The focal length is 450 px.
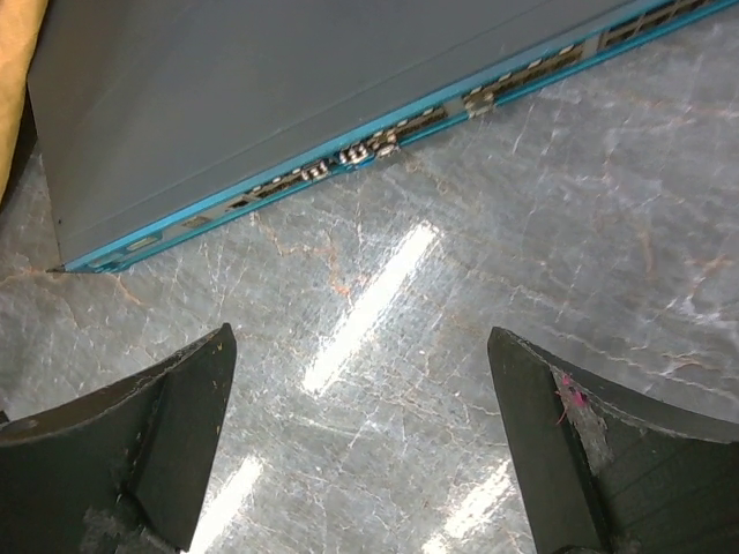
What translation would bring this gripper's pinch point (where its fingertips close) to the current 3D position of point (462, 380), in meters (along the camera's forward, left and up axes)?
(0.100, -0.054, -0.036)

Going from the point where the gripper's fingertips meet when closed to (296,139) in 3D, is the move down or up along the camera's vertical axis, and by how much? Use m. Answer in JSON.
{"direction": "up", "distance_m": 0.095}

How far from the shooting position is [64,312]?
1.228 ft

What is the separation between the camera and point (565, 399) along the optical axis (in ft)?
0.309

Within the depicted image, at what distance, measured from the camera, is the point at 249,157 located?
25.3 cm

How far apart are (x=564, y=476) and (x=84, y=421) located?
0.309 ft

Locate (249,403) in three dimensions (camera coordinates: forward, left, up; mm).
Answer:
(301, 79, -84)

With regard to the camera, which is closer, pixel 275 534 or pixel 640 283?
pixel 640 283

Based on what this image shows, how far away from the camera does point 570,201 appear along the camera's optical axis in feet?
0.752

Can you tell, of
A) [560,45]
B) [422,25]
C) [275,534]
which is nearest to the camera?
[560,45]

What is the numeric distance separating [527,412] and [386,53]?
18.4 centimetres

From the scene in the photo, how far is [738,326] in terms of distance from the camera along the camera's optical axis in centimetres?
20.2

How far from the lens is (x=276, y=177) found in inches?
9.88

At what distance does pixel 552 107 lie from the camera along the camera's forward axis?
23.3 centimetres

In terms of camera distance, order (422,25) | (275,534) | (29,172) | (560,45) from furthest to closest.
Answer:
1. (29,172)
2. (275,534)
3. (422,25)
4. (560,45)

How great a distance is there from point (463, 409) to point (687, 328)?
0.379 ft

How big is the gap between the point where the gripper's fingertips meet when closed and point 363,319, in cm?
12.3

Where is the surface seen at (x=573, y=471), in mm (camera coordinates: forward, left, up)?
(91, -42, -39)

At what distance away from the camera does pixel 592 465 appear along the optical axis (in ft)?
0.273

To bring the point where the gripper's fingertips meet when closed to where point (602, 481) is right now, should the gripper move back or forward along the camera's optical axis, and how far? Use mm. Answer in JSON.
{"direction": "back", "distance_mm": 69}

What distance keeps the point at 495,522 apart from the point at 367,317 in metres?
0.131

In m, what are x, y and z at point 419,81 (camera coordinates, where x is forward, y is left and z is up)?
(0.216, -0.025, 0.095)

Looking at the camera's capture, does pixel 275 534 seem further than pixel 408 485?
Yes

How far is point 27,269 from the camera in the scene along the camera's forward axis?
394 mm

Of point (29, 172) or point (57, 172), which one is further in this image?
point (29, 172)

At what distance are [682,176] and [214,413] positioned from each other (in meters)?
0.227

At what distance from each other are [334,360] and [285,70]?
0.169 metres
